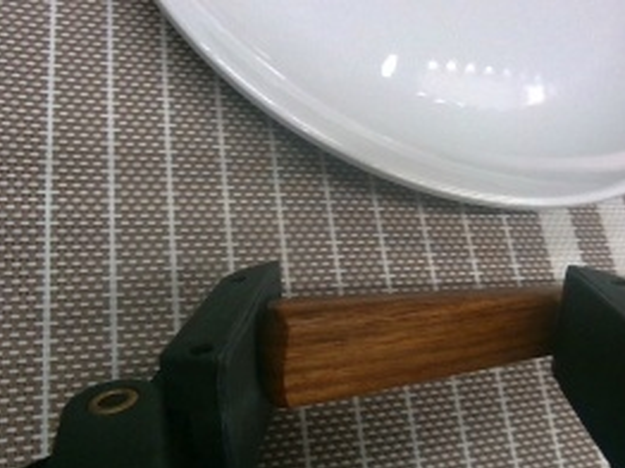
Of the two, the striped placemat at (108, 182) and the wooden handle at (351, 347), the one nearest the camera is the wooden handle.
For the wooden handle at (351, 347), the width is 1.6 cm.
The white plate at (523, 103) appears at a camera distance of 16.3 cm.
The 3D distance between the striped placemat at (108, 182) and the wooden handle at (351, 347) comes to 7.5 cm.
